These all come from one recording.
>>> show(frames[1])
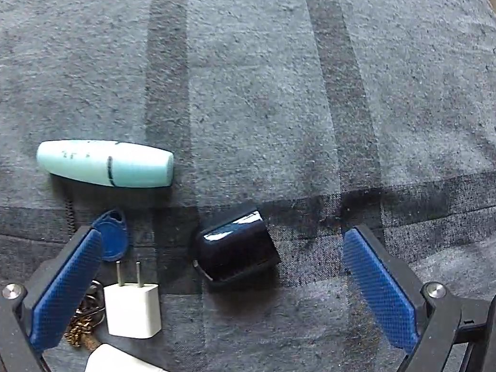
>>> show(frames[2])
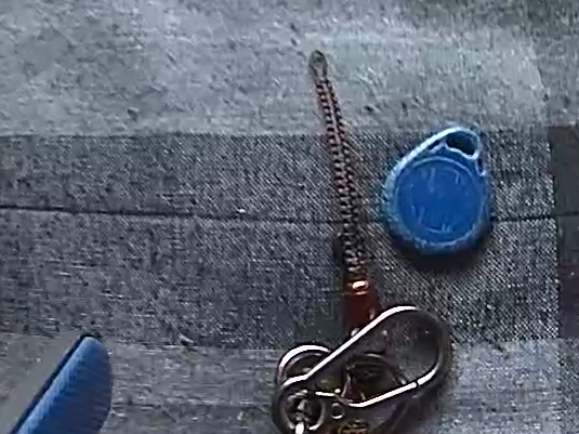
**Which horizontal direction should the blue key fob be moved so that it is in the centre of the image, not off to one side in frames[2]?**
left

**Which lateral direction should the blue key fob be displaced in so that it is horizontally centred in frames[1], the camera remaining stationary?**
right

